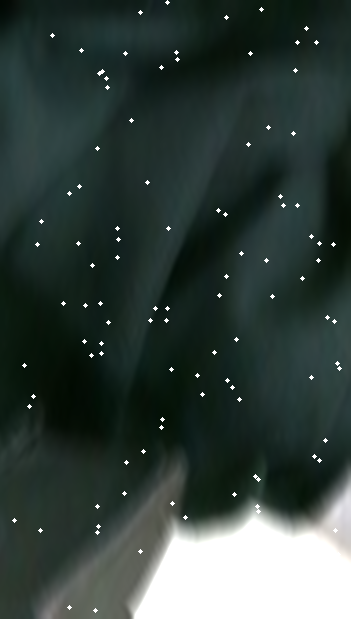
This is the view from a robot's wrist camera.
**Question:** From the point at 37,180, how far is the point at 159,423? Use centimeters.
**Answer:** Around 3.6 centimeters.

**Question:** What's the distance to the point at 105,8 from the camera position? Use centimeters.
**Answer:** Around 8.4 centimeters.

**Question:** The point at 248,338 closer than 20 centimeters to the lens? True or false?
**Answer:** True.

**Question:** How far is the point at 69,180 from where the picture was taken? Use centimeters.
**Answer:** Around 9.0 centimeters.

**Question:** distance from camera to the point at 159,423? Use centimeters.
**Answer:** Around 10.3 centimeters.

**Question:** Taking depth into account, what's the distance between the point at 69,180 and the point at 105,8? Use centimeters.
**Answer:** Around 2.0 centimeters.

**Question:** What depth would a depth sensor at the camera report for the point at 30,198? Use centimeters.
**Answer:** Around 8.6 centimeters.

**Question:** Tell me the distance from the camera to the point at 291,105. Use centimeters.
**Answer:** Around 9.2 centimeters.

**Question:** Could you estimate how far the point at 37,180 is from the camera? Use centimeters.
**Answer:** Around 8.4 centimeters.

